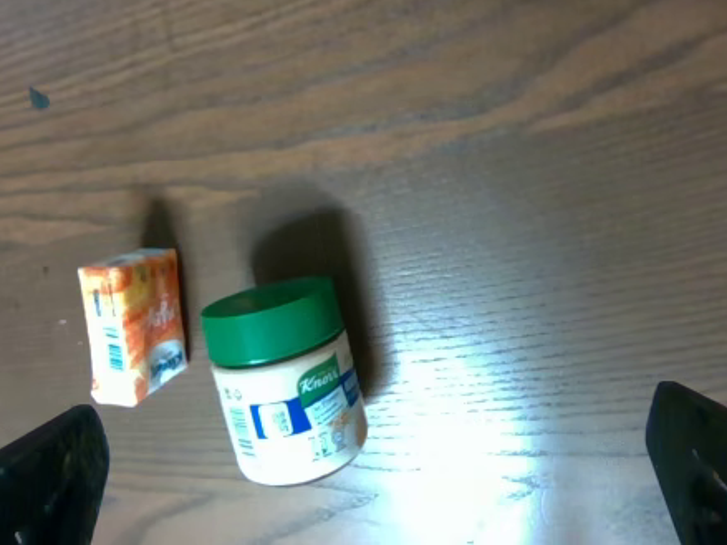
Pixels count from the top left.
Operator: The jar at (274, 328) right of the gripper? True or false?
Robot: false
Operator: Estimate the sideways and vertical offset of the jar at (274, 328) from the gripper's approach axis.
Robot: left: 3.9 cm and down: 5.8 cm
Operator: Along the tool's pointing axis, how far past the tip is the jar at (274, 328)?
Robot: 12.3 cm
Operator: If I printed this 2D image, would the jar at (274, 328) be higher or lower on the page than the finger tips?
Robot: higher
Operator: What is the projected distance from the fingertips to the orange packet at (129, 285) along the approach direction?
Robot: 16.9 cm
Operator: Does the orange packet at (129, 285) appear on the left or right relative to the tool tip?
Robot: left
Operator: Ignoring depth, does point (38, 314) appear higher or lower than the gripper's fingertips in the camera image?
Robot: higher
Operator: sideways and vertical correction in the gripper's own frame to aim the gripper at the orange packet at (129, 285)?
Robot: left: 12.0 cm and down: 6.2 cm
